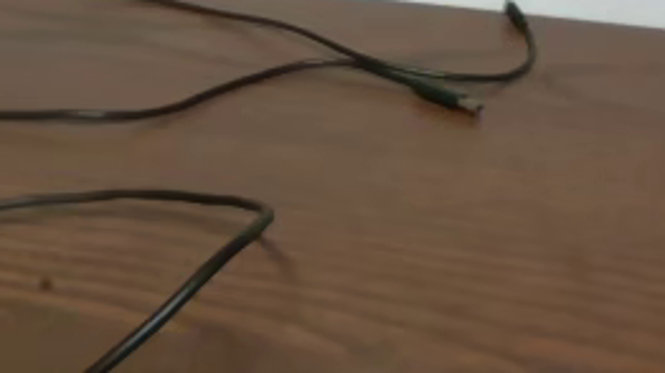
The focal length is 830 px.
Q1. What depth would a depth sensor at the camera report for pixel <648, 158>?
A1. 44.4 centimetres

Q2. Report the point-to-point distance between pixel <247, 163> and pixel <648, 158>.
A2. 21.9 centimetres

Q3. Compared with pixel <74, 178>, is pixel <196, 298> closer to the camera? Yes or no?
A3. yes

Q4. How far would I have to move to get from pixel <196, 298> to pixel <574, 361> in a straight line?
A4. 15.6 centimetres

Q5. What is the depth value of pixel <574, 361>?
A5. 32.5 centimetres

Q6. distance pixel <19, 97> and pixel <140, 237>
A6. 15.2 centimetres

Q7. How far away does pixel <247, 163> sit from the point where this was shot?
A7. 43.4 centimetres

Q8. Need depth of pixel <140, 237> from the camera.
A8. 38.4 centimetres

